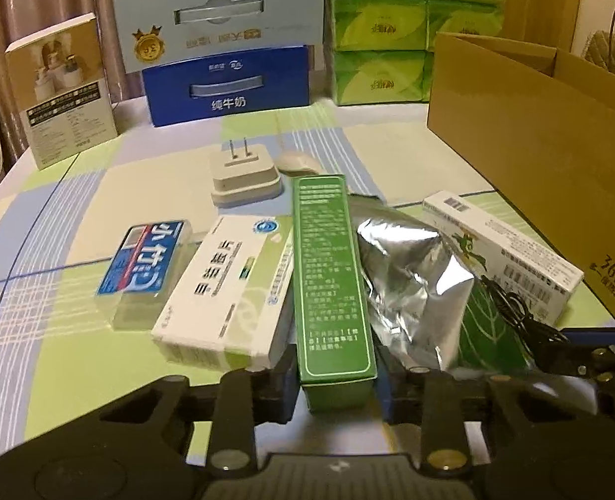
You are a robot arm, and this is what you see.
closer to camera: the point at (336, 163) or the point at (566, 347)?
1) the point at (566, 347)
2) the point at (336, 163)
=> 1)
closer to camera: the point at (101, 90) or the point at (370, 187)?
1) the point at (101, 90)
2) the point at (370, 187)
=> 2)
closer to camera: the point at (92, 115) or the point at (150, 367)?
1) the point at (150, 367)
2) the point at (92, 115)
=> 1)
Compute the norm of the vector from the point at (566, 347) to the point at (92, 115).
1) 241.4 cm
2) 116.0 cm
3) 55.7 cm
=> 3)
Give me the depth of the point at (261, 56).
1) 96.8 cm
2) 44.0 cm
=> 2)
